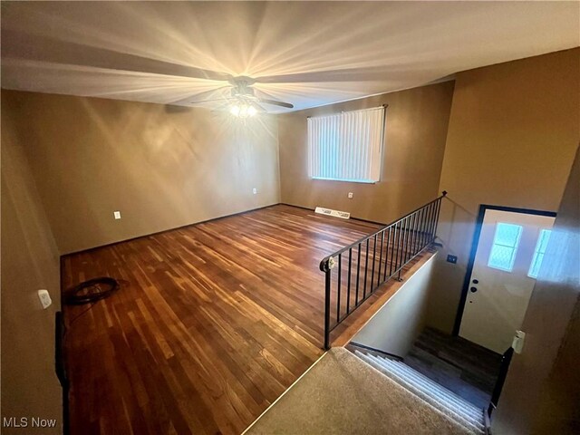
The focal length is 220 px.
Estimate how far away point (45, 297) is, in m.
1.834
